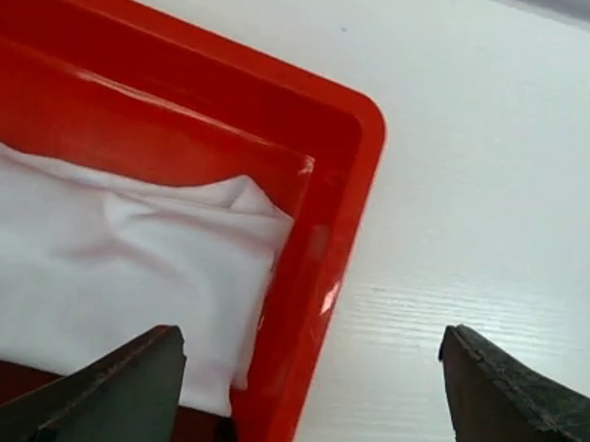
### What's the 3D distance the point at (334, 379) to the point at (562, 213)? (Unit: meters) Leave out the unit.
0.197

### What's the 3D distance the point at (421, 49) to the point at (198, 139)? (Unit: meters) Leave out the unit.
0.159

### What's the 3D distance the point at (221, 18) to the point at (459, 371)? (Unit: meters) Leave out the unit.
0.303

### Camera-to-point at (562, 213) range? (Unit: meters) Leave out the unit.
0.401

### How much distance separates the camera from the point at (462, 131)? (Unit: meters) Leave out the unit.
0.393

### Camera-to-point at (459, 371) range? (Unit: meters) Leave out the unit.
0.121

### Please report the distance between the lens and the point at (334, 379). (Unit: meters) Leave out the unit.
0.358

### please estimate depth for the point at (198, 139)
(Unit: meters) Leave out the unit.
0.358

